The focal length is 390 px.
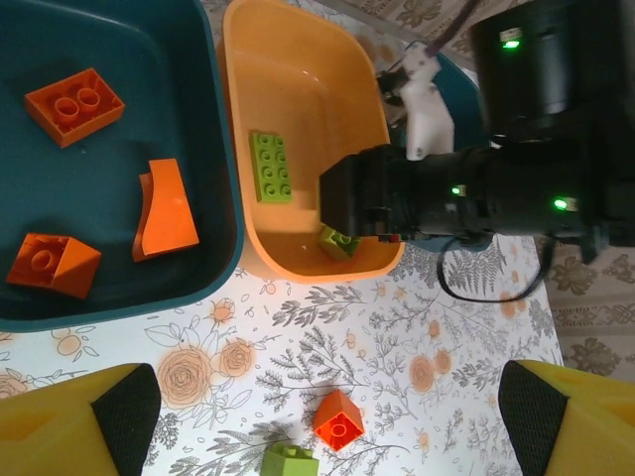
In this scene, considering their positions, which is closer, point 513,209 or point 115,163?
point 513,209

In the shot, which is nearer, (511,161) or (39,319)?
(39,319)

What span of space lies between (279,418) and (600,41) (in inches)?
12.54

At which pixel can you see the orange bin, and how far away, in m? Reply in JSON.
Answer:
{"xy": [298, 59], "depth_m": 0.397}

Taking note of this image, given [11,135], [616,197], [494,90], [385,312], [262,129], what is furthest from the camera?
[385,312]

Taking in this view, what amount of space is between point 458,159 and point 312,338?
0.20 m

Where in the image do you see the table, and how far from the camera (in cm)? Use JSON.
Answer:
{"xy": [427, 327], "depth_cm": 44.6}

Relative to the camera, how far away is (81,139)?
10.67 inches

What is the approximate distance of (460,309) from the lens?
0.49m

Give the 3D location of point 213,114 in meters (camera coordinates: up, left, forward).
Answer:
(0.088, 0.076, 0.274)

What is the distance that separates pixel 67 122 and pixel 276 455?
277mm

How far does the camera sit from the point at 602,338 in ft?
2.09

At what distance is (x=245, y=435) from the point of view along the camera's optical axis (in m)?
0.30

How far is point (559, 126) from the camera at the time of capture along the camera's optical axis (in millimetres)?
189

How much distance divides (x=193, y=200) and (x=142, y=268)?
63 mm

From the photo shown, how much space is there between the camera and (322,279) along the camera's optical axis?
11.52 inches

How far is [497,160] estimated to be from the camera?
222 mm

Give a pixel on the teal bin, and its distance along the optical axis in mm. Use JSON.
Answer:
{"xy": [99, 169], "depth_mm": 273}

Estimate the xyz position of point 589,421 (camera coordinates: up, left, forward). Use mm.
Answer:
(-30, -45, 63)

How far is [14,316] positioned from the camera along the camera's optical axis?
191 mm
